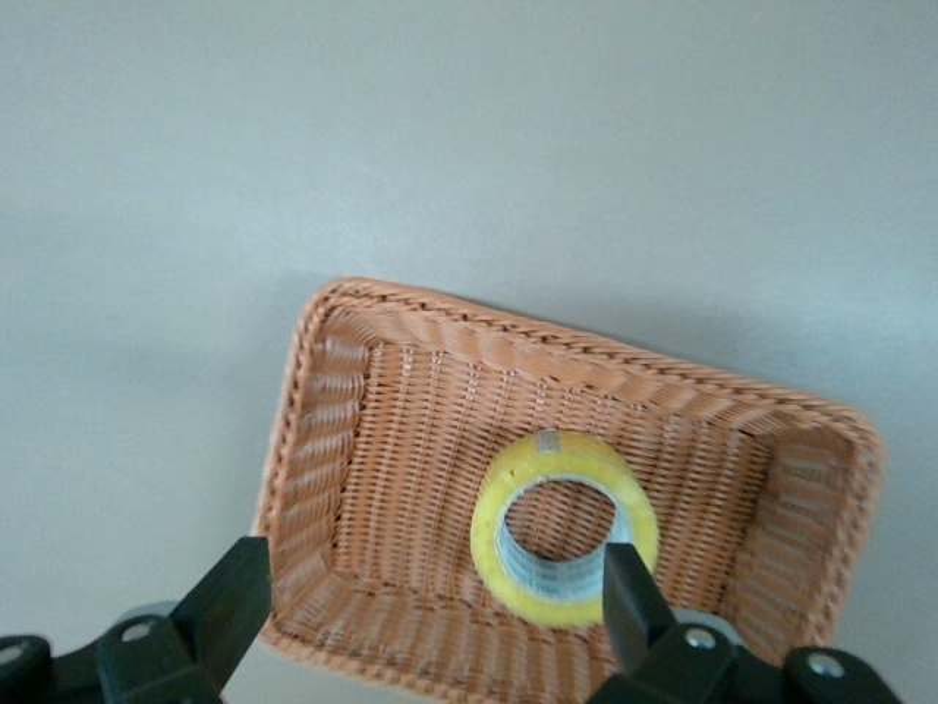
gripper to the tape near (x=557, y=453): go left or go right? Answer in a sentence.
I'd say right.
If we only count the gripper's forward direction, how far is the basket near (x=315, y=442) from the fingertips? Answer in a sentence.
It's 20.4 centimeters.
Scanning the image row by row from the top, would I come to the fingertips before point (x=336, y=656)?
Yes.
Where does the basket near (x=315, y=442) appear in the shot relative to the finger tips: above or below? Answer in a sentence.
The basket near (x=315, y=442) appears above the finger tips in the shot.
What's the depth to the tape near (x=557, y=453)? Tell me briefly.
Depth: 33.5 centimeters.
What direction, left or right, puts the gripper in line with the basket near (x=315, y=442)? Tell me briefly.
Left, that's it.
